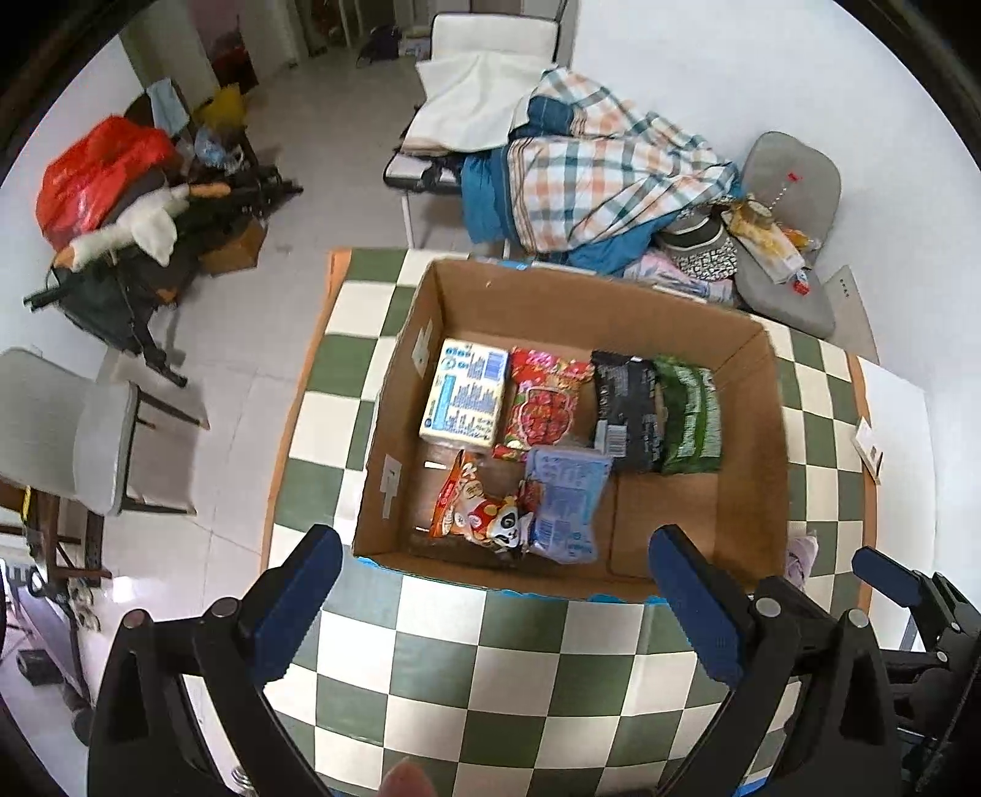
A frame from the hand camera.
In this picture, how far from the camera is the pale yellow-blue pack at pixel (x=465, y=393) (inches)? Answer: Approximately 12.4 inches.
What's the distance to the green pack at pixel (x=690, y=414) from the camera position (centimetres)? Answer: The depth is 31.8 centimetres.
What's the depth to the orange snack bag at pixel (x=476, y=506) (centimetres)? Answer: Around 28.0 centimetres.
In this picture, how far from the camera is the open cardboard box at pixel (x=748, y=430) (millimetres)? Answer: I'd say 304 millimetres.
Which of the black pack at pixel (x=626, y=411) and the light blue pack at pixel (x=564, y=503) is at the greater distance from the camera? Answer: The black pack is more distant.
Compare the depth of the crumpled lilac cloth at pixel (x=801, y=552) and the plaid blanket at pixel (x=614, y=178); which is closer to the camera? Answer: The crumpled lilac cloth is closer to the camera.
